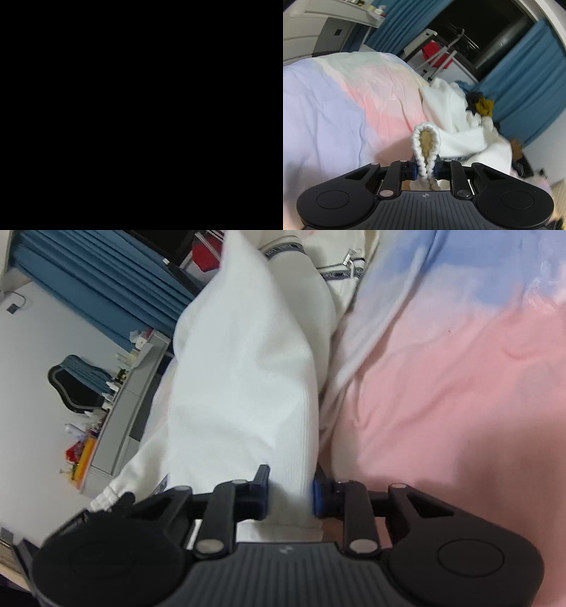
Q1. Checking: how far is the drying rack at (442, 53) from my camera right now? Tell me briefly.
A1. About 4.4 feet.

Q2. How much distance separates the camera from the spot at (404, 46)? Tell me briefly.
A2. About 4.8 feet from the camera.

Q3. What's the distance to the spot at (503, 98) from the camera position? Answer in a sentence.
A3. That's 5.2 feet.

